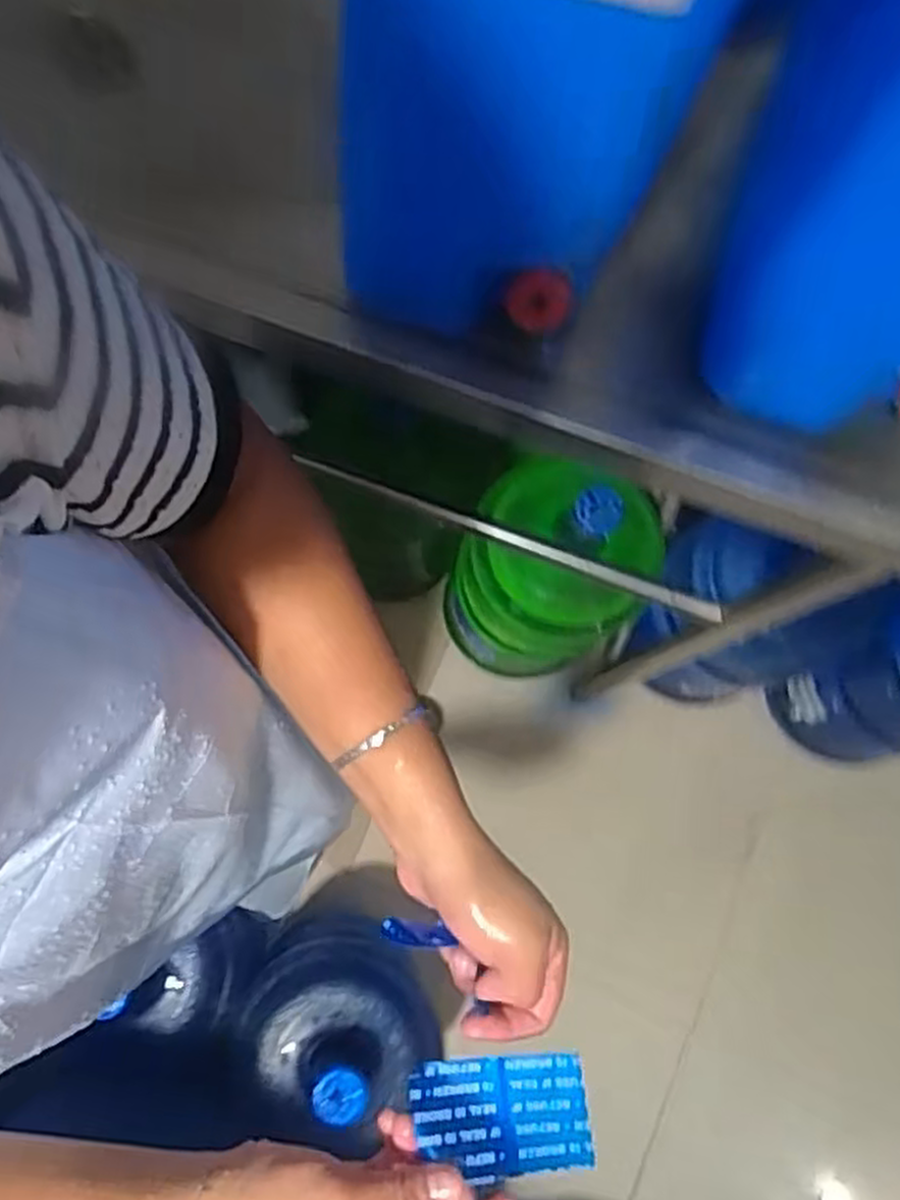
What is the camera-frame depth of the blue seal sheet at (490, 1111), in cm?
38.1
